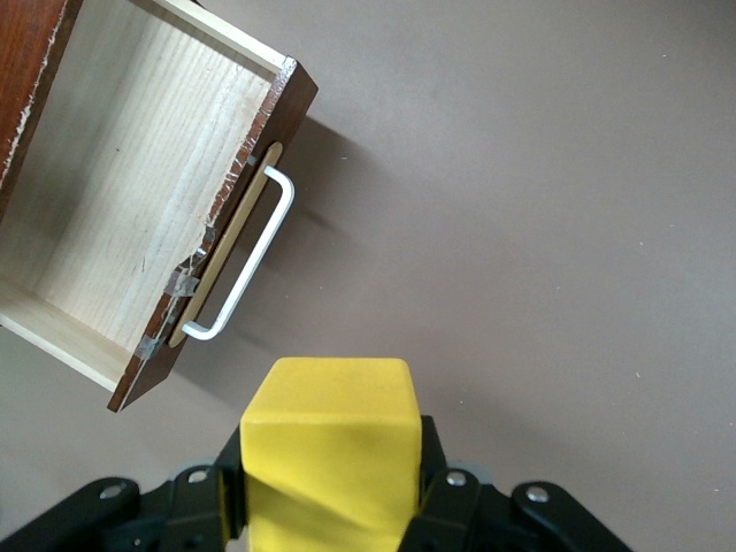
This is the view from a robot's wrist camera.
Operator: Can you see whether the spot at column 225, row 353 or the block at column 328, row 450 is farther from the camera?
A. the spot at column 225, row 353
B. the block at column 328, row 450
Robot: A. the spot at column 225, row 353
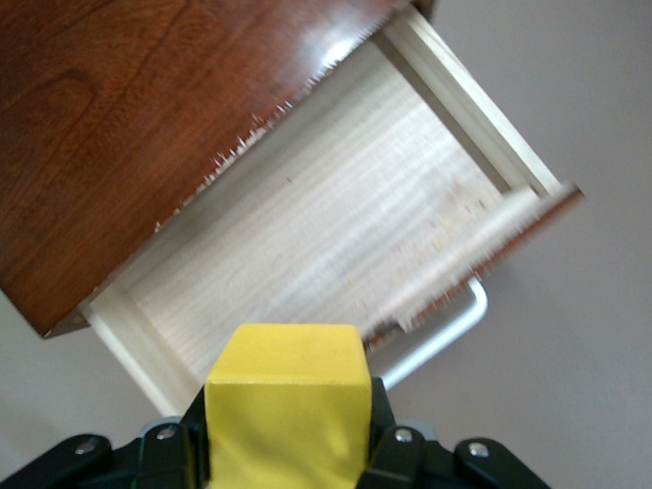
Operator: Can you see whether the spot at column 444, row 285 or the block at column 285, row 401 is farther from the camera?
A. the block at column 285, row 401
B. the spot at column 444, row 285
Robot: B. the spot at column 444, row 285
